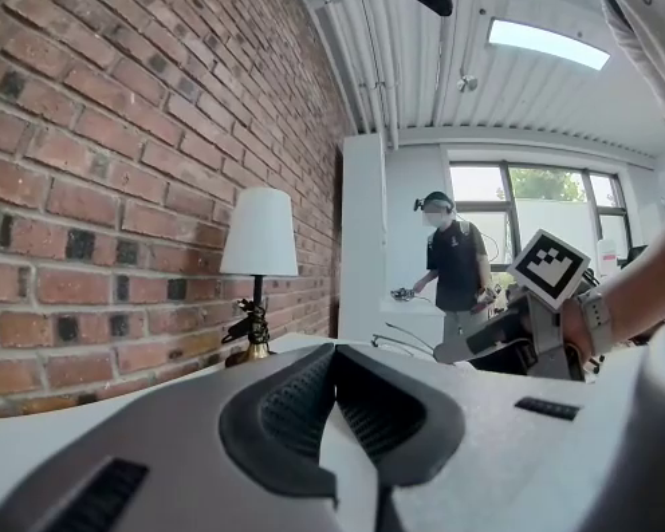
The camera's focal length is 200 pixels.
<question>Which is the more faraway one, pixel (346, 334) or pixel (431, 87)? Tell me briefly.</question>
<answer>Pixel (431, 87), it's more distant.</answer>
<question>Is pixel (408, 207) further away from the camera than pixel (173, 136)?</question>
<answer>Yes.</answer>
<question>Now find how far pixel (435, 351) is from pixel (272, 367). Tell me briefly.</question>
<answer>Close to 0.211 meters.</answer>
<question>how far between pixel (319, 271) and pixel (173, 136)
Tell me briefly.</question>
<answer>Roughly 0.849 meters.</answer>
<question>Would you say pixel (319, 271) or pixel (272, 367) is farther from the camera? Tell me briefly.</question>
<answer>Pixel (319, 271) is further away.</answer>
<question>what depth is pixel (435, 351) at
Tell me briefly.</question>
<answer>The depth is 0.223 meters.</answer>
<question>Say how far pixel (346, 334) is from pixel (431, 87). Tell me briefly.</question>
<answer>Approximately 2.493 meters.</answer>
